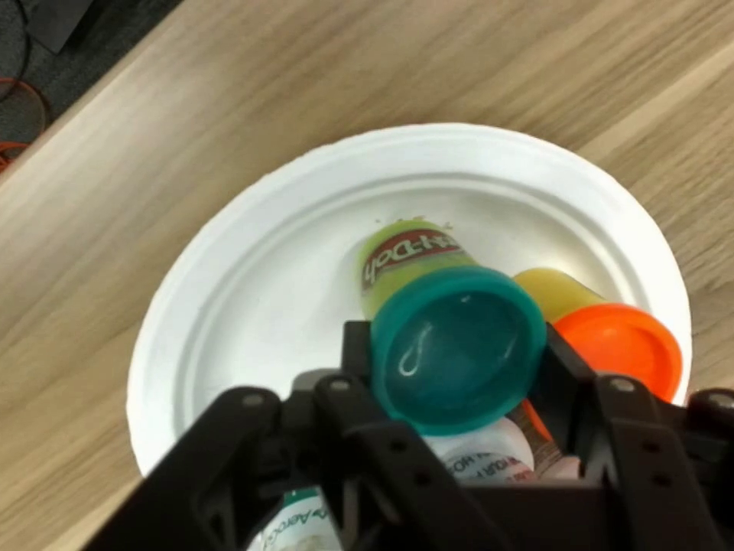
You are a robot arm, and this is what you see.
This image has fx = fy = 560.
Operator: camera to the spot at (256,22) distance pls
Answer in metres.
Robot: It's 0.177 metres away.
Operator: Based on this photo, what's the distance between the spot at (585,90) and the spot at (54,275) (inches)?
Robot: Best guess: 7.9 inches.
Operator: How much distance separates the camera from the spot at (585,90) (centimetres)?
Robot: Approximately 20.0 centimetres.
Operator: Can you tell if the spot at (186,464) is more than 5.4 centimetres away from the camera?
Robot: yes
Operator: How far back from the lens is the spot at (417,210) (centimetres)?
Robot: 20.5 centimetres or so.
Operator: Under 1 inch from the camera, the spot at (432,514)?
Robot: no
